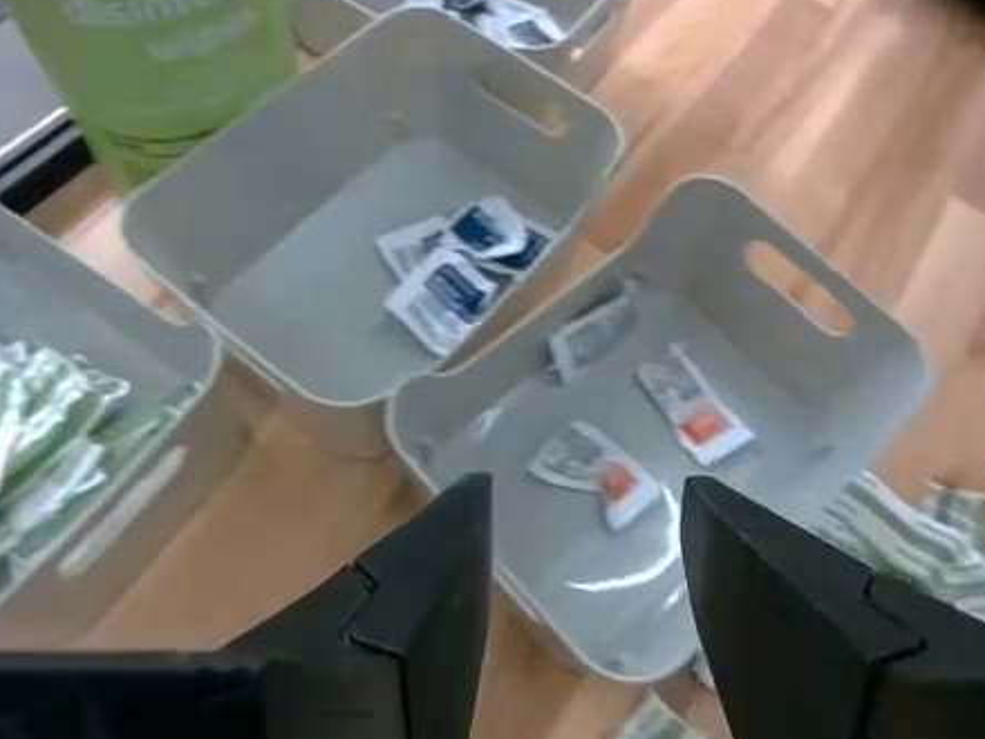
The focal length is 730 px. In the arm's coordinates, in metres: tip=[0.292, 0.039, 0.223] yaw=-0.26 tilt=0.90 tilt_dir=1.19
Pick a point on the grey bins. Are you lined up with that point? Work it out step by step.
Grey bins: pixel (699, 433)
Where the gripper would land, going straight down: (467, 711)
Error right in the picture ≈ 0.107 m
Error up in the picture ≈ 0.125 m
Picture right, in the arm's axes = (cos(yaw), sin(yaw)) = (cos(-0.26), sin(-0.26)) = (0.966, -0.257)
Picture up, in the arm's axes = (-sin(yaw), cos(yaw)) = (0.257, 0.966)
Move = error right · picture right + error up · picture up = 0.107 · (0.966, -0.257) + 0.125 · (0.257, 0.966) = (0.135, 0.093) m
Target = tip + move = (0.292, 0.039) + (0.135, 0.093) = (0.427, 0.132) m
Distance to move = √(0.135² + 0.093²) = 0.164 m
Lined up (within 0.02 m)? 0.164 ≥ 0.02, so no
